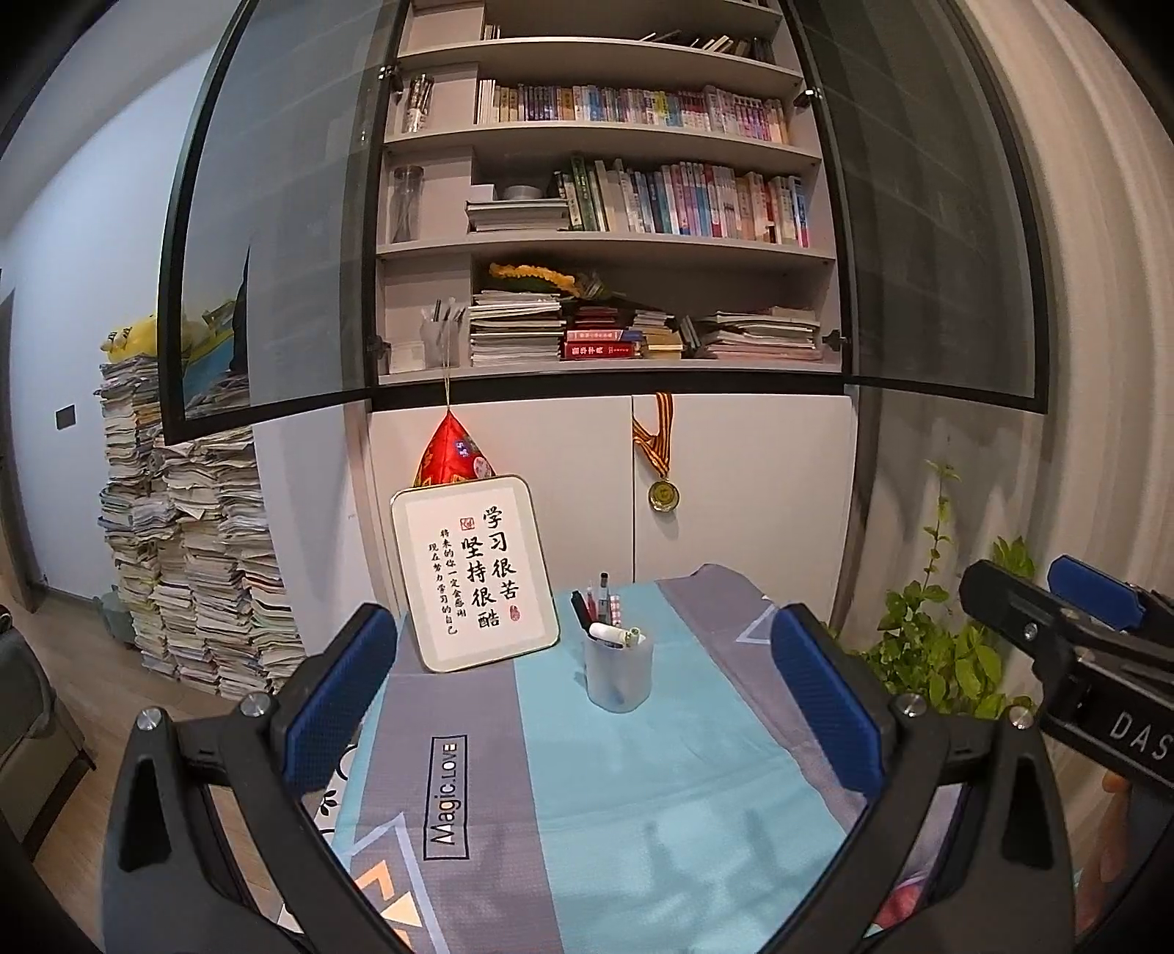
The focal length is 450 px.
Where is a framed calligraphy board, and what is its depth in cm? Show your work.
Position in the image: (475, 584)
Edge pixels: (454, 482), (493, 663)
Apparent span = √((493 - 454)² + (663 - 482)²) = 185 px
True span ≈ 24.6 cm
Distance from the camera = focal length · true span / apparent span = 450 · 24.6 / 185 = 59.8 cm
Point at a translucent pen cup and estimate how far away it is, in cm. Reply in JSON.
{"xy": [618, 674], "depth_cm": 44.4}
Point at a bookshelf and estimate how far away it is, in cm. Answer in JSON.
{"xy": [610, 221], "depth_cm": 90.1}
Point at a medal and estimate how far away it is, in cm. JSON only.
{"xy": [662, 496], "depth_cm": 88.4}
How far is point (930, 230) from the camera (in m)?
0.593
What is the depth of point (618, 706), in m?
0.455
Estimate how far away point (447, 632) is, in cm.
53.5
